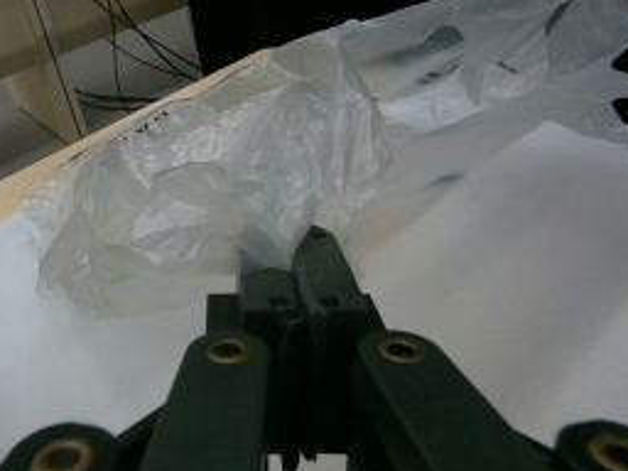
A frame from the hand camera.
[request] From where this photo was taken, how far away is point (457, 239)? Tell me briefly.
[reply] The camera is separated from point (457, 239) by 38.7cm.
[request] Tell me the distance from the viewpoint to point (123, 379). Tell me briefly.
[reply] Measured from the camera, point (123, 379) is 30.3cm away.
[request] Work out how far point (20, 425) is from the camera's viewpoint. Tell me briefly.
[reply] The z-distance from the camera to point (20, 425) is 28.0cm.
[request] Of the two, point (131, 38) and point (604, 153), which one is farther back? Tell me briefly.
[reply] Looking at point (131, 38) and point (604, 153), the one further back is point (131, 38).
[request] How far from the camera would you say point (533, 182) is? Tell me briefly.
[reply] The camera is separated from point (533, 182) by 43.4cm.
